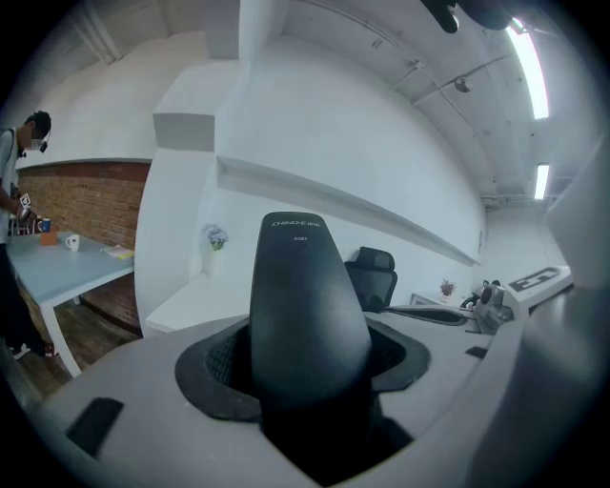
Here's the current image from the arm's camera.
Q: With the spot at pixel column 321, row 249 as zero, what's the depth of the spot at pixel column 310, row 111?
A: Roughly 67.9 centimetres farther from the camera.
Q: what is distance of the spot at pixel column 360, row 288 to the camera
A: The spot at pixel column 360, row 288 sits about 107.0 centimetres away.
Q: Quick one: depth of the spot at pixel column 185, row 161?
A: The spot at pixel column 185, row 161 sits about 59.1 centimetres away.
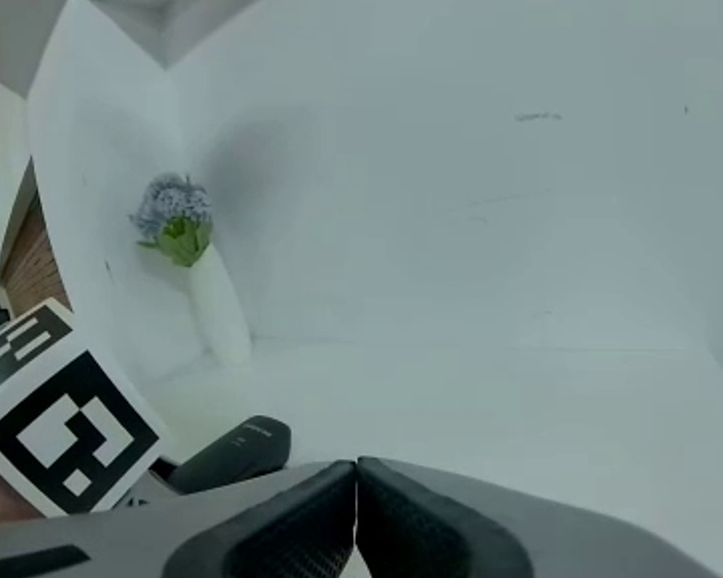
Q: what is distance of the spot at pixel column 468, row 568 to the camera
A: The spot at pixel column 468, row 568 sits about 4.5 centimetres away.
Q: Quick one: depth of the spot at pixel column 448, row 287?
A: The spot at pixel column 448, row 287 sits about 38.4 centimetres away.
